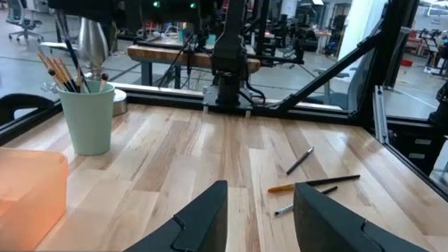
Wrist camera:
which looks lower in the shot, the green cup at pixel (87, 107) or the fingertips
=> The fingertips are lower in the shot.
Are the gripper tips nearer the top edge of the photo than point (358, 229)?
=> Yes.
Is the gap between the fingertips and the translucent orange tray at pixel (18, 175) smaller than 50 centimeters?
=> Yes.
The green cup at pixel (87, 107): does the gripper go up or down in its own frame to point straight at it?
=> Shift down.
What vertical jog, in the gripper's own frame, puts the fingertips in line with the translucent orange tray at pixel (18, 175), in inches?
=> Shift 3.5 inches down.
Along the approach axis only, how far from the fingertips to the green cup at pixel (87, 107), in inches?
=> Still 13.2 inches.
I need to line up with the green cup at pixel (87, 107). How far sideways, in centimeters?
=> It comes to 23.8 centimeters to the left.
